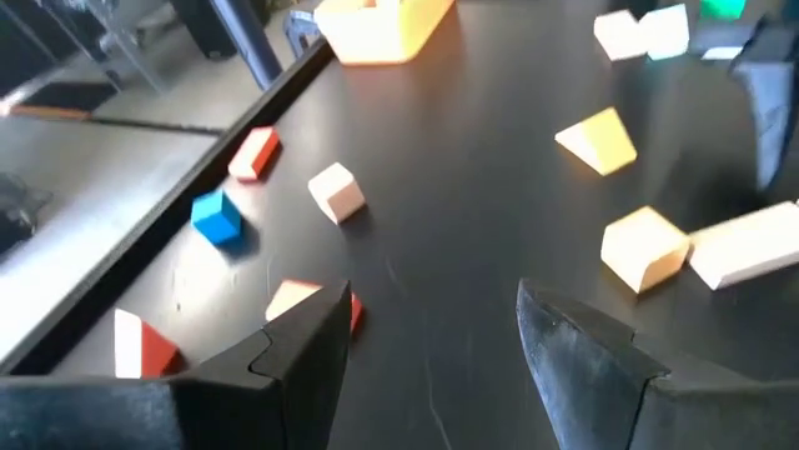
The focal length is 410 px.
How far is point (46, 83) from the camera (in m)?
3.192
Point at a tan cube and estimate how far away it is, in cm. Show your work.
Location: (644, 244)
Edges: (617, 220), (671, 274)
Apparent span = sqrt((671 - 617)**2 + (274 - 220)**2) = 76 px
Real span ~ 4.2 cm
Depth = focal length * real span / apparent span = 410 * 4.2 / 76 = 22.7 cm
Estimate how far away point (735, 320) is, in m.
0.209
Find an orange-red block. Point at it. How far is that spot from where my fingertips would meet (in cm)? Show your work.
Where the fingertips would meet: pixel (439, 299), depth ~ 11.0 cm
Orange-red block: pixel (245, 168), depth ~ 40.8 cm
Ahead = object depth - fingertip depth = 40.8 - 11.0 = 29.8 cm
Right of the fingertips ~ -16.9 cm
Down from the fingertips ~ -8.0 cm
Distance = sqrt(ahead**2 + right**2 + down**2) = sqrt(29.8**2 + (-16.9)**2 + (-8.0)**2) = 35.2 cm
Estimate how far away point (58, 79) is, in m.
3.213
